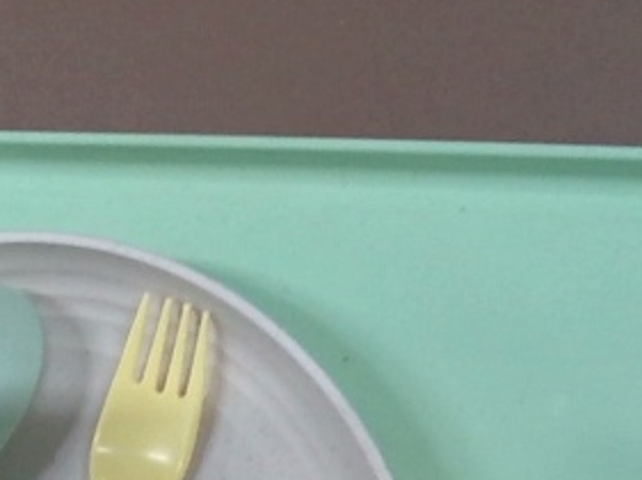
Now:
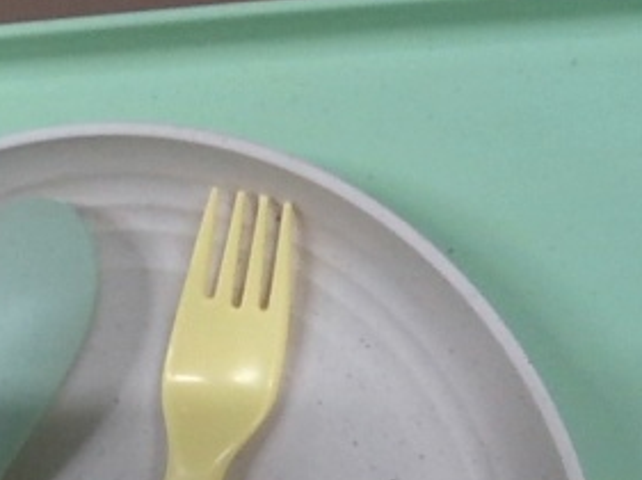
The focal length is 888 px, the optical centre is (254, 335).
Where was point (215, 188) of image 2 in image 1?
[149, 292]
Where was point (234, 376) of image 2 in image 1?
[150, 452]
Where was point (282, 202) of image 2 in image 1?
[202, 310]
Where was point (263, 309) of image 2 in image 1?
[181, 397]
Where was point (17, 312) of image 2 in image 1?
out of view
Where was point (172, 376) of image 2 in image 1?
[99, 447]
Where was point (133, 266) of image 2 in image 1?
[77, 348]
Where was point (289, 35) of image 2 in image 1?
[227, 163]
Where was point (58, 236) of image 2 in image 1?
[13, 321]
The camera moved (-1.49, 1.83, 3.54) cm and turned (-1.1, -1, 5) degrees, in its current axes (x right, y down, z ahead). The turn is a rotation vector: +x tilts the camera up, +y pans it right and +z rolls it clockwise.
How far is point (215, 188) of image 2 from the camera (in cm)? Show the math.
Same point in image 1: (149, 292)
Lens distortion: small
Without the rotation = (149, 292) rotated by (1.1, 1, -5) degrees = (160, 284)
Disparity in y = 284 - 188 = 96 px
Pixels from centre = 284 - 335 = -51 px
Depth = (focal length * move down - pixels from centre * move ahead) / disparity = (888 * 1.83 - (-51) * 3.54) / 96 = (1625.04 - (-180.54)) / 96 = 1805.58 / 96 = 18.8 cm
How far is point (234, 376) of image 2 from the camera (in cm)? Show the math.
Same point in image 1: (150, 452)
Lens distortion: small
Without the rotation = (150, 452) rotated by (1.1, 1, -5) degrees = (176, 442)
Disparity in y = 442 - 376 = 66 px
Pixels from centre = 442 - 335 = 107 px
Depth = (focal length * move down - pixels from centre * move ahead) / disparity = (888 * 1.83 - 107 * 3.54) / 66 = (1625.04 - 378.78) / 66 = 1246.26 / 66 = 18.9 cm
